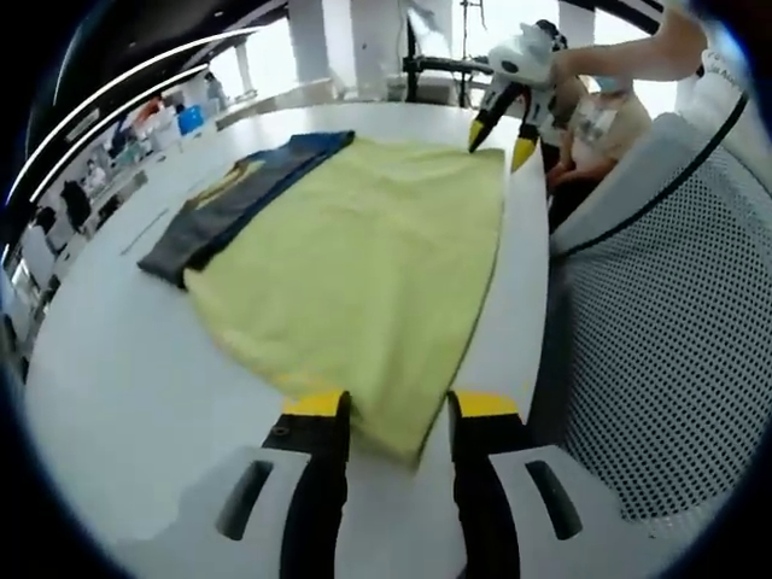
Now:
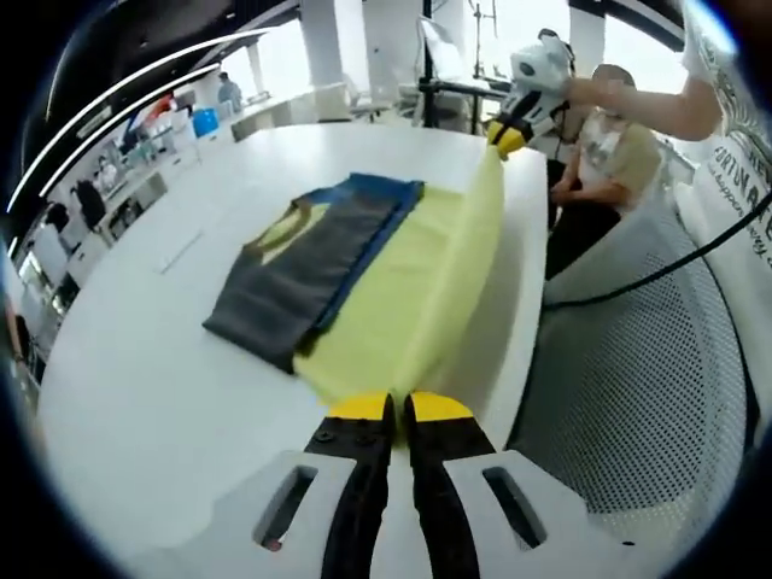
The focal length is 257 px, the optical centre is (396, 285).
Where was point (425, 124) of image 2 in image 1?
[408, 104]
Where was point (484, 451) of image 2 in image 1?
on the gripper
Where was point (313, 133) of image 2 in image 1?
[291, 114]
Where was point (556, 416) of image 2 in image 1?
[598, 396]
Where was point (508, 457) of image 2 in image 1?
on the gripper
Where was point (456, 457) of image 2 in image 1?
on the gripper
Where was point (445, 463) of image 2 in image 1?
on the gripper
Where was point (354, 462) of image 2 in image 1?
on the gripper
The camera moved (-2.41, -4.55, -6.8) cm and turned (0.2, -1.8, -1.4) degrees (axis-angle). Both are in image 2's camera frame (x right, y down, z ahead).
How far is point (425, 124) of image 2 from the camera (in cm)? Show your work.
Match in image 1: (408, 104)
Lens distortion: too large to triangulate
Depth by eye: about 83.5 cm
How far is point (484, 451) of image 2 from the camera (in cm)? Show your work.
Match in image 1: it moves with the camera, so can't triangulate
Depth by eye: about 6.3 cm
